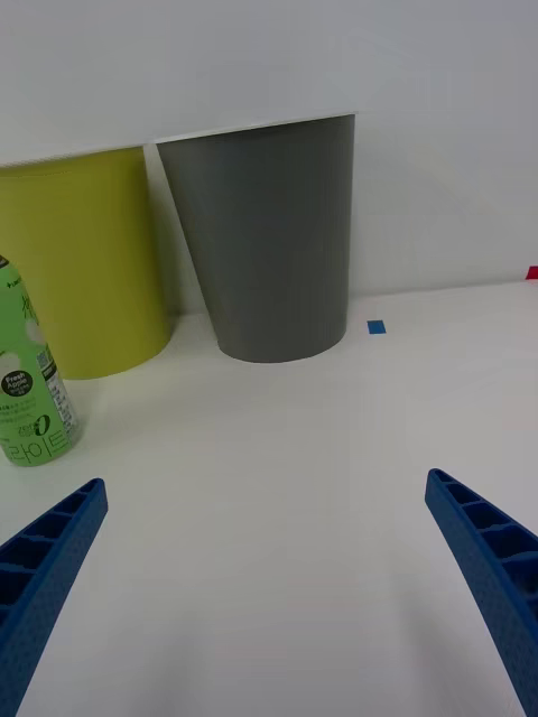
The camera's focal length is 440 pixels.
Tell me the distance from the viewpoint to the gray bin located at column 268, row 235. Give it in centimetres. Format: JSON
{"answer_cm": 40.1}

For a two-finger grasp, how wide is the gray bin located at column 268, row 235 (centimetres)? Format: JSON
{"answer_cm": 16.3}

